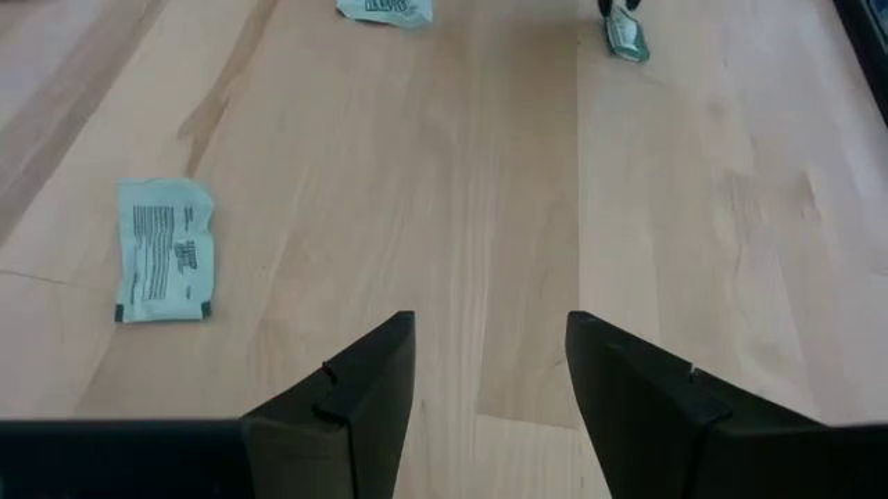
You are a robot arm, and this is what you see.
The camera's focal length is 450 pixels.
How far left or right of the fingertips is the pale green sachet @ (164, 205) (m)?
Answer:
0.125 meters left.
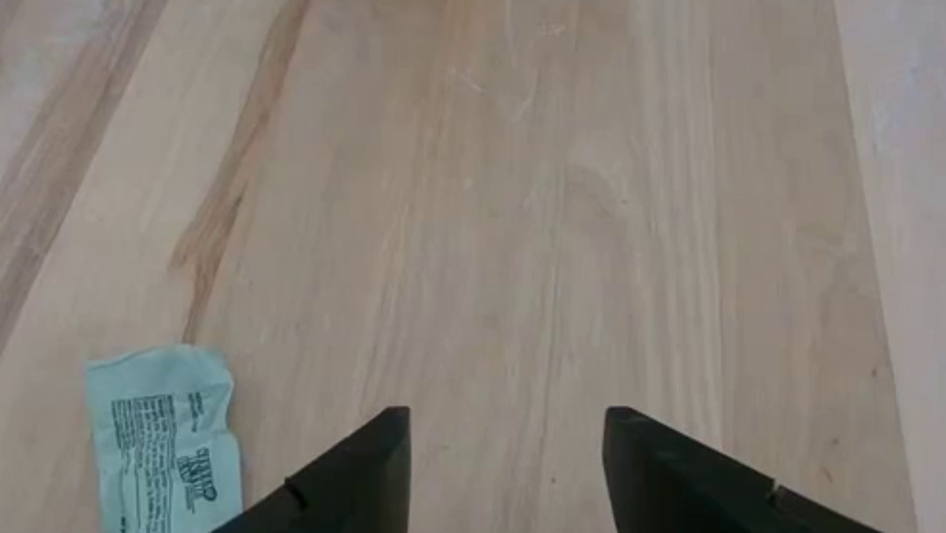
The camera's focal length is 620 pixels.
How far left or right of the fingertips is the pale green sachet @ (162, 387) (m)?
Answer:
0.081 meters left.
